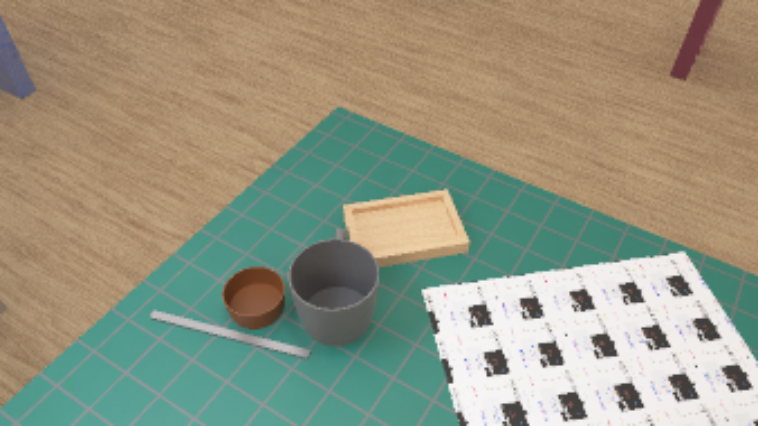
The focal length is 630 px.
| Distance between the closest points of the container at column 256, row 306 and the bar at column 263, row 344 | 0.3 inches |
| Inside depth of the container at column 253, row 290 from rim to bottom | 0.9 inches |
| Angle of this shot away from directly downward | 44° |
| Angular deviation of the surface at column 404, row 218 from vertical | 88° |
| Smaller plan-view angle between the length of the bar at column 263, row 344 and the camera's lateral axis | 16° |
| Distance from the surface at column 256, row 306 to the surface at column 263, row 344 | 1.8 inches |
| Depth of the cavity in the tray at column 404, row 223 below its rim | 0.3 inches |
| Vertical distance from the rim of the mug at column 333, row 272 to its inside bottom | 2.6 inches |
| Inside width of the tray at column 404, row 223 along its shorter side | 2.6 inches |
